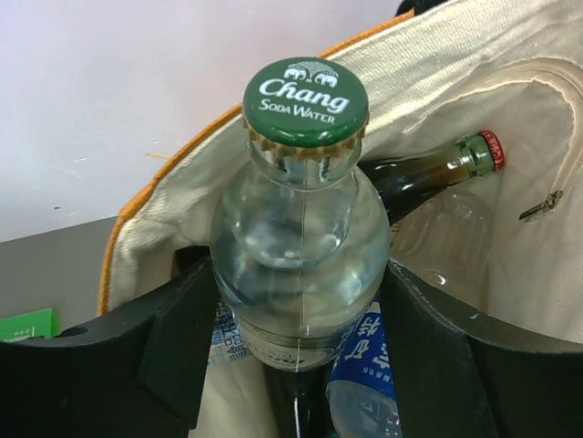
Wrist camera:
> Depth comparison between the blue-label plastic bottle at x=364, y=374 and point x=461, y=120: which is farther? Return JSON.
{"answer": "point x=461, y=120"}
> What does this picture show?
A gripper with black fingers holds a clear glass bottle of Chang soda water above an open, light-coloured fabric bag with other bottles inside.
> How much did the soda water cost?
The photo can't tell me its price.
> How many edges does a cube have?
A cube has twelve edges.
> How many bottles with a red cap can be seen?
There is one bottle with a red cap.
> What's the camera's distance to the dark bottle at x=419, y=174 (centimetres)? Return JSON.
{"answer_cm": 22.8}
